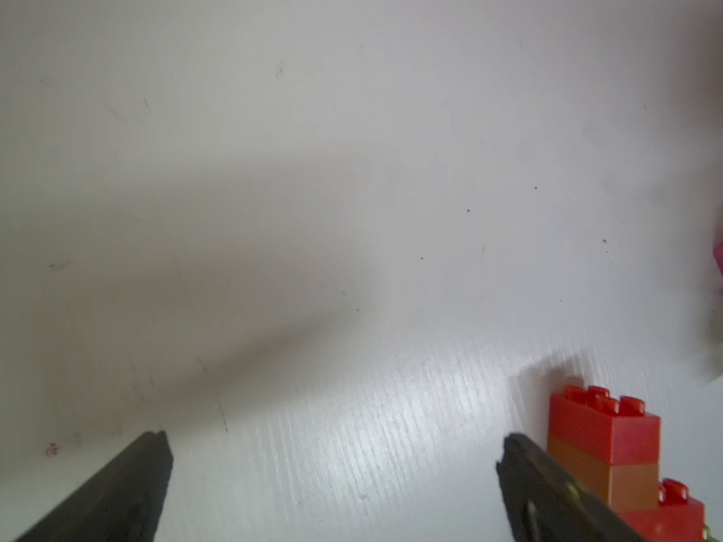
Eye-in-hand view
The red lego brick seen at [606, 427] is approximately 26 mm in width.
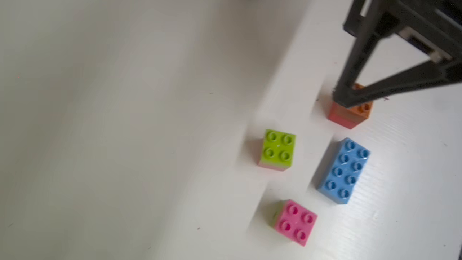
The brick seen at [294, 220] is approximately 37 mm in width.
